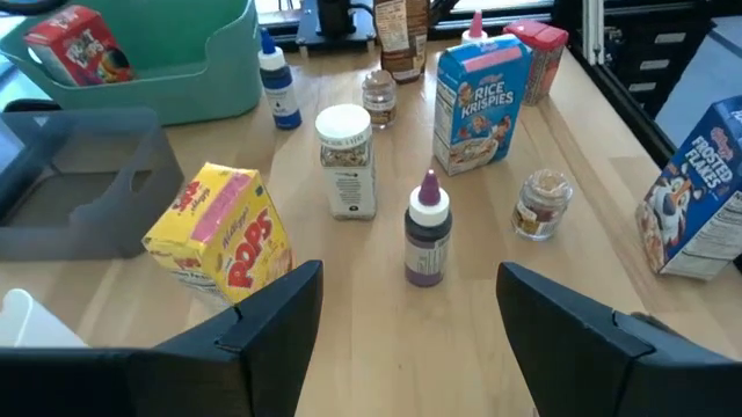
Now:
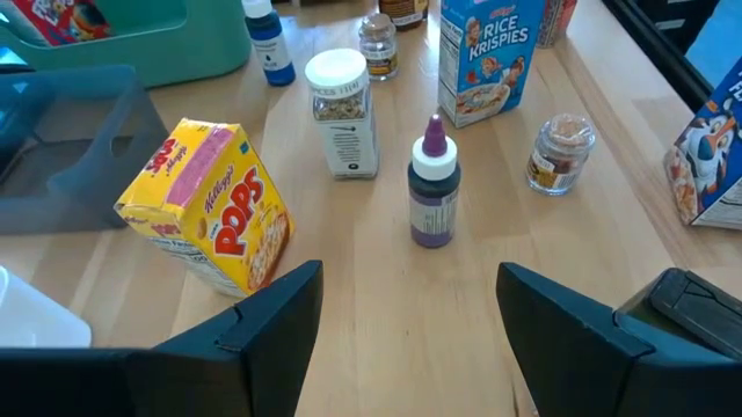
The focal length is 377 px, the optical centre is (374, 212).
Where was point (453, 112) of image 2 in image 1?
[446, 162]
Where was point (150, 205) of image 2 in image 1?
[176, 241]
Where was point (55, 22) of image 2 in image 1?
[84, 65]
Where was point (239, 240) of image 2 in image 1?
[248, 274]
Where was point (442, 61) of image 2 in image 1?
[437, 115]
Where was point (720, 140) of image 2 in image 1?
[680, 199]
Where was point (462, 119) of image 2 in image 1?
[454, 168]
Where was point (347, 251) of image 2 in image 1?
[345, 287]
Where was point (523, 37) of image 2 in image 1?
[509, 99]
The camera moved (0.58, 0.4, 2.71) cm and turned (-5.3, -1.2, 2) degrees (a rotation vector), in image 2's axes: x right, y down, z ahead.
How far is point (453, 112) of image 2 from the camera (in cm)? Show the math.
In image 1: (446, 162)
Lens distortion: small
Without the rotation = (446, 162) rotated by (5.3, 1.2, -2) degrees = (453, 123)
Parallax in y = 123 - 112 = 11 px
Pixels from centre = 123 - 212 = -89 px
Depth = (focal length * move down - pixels from centre * move ahead) / parallax = (377 * 0.4 - (-89) * 2.71) / 11 = (150.8 - (-241.19)) / 11 = 391.99 / 11 = 35.6 cm
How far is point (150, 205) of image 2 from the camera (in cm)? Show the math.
In image 1: (176, 241)
Lens distortion: small
Without the rotation = (176, 241) rotated by (5.3, 1.2, -2) degrees = (187, 213)
Parallax in x = 187 - 150 = 37 px
Pixels from centre = 187 - 374 = -187 px
Depth = (focal length * move right - pixels from centre * move ahead) / parallax = (377 * 0.58 - (-187) * 2.71) / 37 = (218.66 - (-506.77)) / 37 = 725.43 / 37 = 19.6 cm
